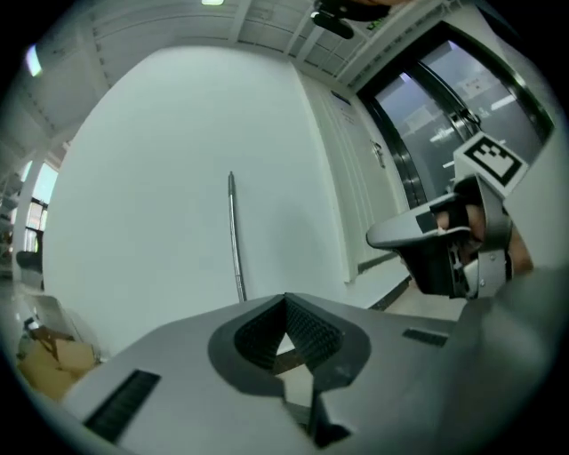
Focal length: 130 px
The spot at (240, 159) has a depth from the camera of 441 mm.
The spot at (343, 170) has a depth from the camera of 772 mm.
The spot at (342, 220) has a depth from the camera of 598 mm.
